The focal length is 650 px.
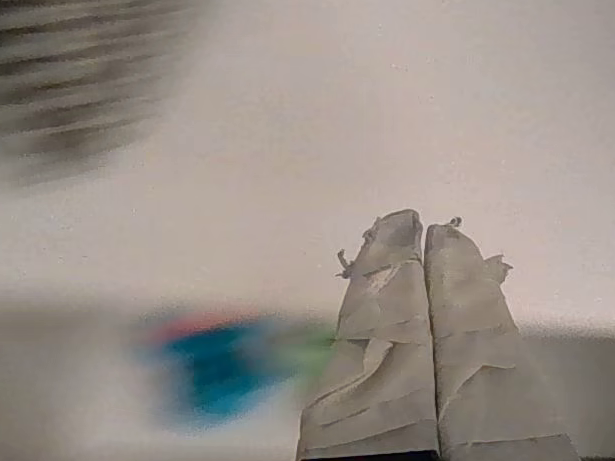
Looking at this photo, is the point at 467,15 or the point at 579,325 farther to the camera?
the point at 467,15

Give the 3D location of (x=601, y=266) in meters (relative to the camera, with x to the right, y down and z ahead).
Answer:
(0.208, 0.025, 0.443)

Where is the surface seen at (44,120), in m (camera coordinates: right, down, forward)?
(-0.150, -0.063, 0.388)

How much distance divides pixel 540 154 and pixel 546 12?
17.5 cm

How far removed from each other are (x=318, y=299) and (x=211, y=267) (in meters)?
0.068

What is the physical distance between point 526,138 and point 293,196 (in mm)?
196

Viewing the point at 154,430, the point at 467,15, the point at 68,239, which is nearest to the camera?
the point at 68,239

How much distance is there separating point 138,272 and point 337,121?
0.601ft

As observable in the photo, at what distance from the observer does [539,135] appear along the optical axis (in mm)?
502

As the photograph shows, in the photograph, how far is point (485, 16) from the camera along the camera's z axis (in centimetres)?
57.1

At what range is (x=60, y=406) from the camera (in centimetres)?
63.0

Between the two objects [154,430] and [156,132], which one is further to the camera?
[154,430]

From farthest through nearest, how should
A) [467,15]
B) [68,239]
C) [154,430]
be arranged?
[154,430], [467,15], [68,239]

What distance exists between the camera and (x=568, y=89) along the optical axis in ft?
1.757

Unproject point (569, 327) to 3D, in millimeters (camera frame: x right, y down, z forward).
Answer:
(171, 63, 410)

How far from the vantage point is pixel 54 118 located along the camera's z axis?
1.270 ft

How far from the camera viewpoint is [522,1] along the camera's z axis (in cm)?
59.0

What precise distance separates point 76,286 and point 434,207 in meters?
0.236

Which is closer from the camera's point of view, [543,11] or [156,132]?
[156,132]

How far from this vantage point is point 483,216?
1.480 ft

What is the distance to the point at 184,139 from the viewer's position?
45.0 centimetres

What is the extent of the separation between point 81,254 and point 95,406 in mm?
446

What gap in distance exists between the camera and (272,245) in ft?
1.362
